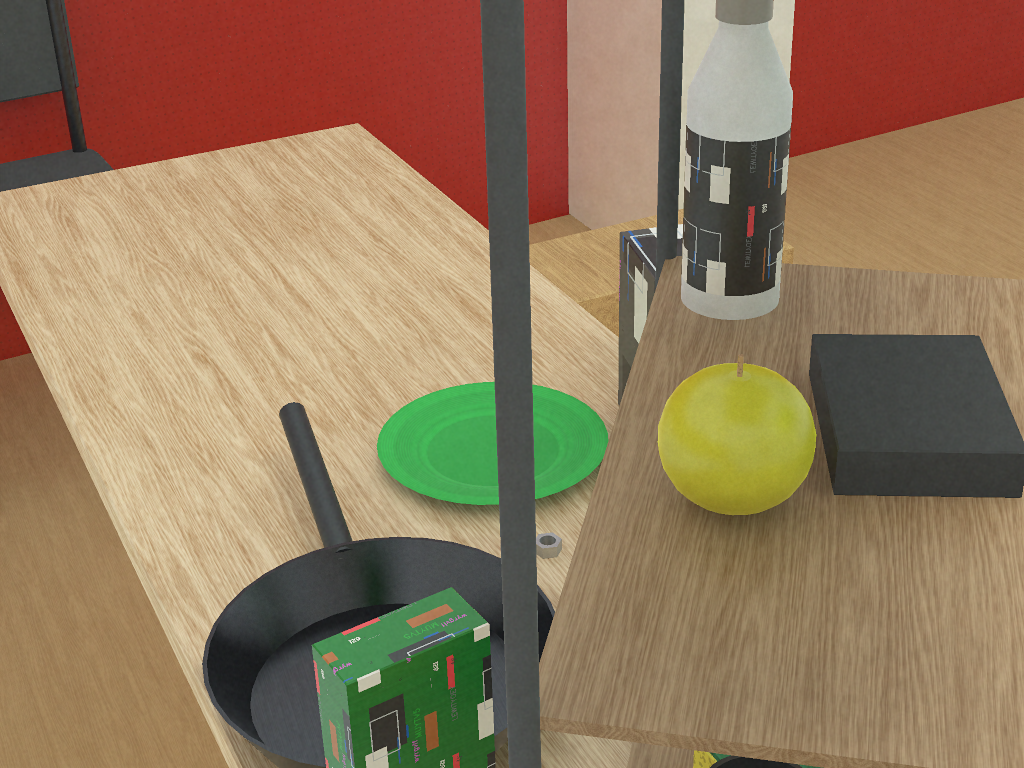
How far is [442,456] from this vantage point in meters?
1.29

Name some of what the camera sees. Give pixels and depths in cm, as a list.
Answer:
- box (914,417): 71.2 cm
- plate (462,443): 130.9 cm

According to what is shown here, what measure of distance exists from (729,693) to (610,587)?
0.263 feet

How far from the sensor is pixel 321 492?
1158 millimetres

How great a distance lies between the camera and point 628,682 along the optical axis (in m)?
0.59

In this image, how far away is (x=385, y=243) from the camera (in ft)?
5.52

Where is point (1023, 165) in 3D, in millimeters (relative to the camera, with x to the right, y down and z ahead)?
(1338, -572, 3967)

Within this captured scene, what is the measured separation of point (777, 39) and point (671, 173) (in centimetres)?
245.2

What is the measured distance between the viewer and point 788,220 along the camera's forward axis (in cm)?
370.3

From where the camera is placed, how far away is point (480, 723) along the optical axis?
852 mm

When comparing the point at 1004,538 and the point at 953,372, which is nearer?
the point at 1004,538

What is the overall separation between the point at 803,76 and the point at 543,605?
314.8cm

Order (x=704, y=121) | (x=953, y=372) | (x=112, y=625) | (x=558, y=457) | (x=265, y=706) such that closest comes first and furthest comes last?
(x=953, y=372)
(x=704, y=121)
(x=265, y=706)
(x=558, y=457)
(x=112, y=625)

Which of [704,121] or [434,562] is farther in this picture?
[434,562]

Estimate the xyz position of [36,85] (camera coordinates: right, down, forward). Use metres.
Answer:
(-0.899, -0.564, 2.865)

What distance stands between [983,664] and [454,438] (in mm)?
759

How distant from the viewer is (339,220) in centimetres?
174.1

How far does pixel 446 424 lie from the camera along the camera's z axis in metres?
1.34
